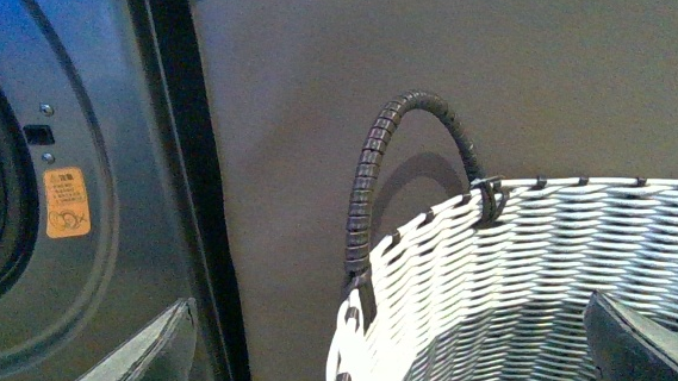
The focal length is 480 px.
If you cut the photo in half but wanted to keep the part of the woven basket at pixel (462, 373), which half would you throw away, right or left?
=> Left.
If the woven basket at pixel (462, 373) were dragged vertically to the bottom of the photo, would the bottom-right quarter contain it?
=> Yes.
